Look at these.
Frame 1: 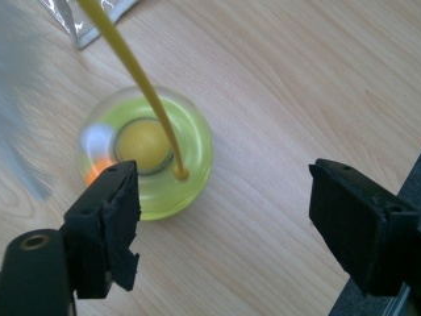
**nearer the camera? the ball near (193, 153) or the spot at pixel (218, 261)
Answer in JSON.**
{"estimate": "ball near (193, 153)"}

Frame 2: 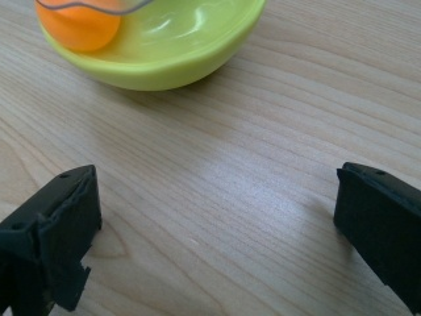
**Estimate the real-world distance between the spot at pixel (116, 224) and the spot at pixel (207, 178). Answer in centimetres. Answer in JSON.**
{"estimate_cm": 3.7}

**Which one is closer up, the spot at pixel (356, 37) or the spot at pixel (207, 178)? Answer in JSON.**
{"estimate": "spot at pixel (207, 178)"}

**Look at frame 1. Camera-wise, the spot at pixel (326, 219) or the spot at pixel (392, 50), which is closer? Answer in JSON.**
{"estimate": "spot at pixel (326, 219)"}

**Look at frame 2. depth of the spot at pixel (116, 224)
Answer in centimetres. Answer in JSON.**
{"estimate_cm": 9.8}

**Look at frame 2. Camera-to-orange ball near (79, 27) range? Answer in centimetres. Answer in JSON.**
{"estimate_cm": 8.5}

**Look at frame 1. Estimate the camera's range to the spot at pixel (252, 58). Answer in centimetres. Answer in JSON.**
{"estimate_cm": 27.7}

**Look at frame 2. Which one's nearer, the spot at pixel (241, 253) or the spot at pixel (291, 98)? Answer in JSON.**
{"estimate": "spot at pixel (241, 253)"}

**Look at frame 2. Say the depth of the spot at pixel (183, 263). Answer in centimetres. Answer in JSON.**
{"estimate_cm": 9.4}

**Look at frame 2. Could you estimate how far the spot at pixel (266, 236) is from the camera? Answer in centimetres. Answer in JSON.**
{"estimate_cm": 9.9}

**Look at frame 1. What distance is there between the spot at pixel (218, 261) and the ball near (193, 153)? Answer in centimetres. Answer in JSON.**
{"estimate_cm": 9.1}

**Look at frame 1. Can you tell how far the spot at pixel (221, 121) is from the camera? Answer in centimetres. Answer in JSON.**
{"estimate_cm": 25.2}

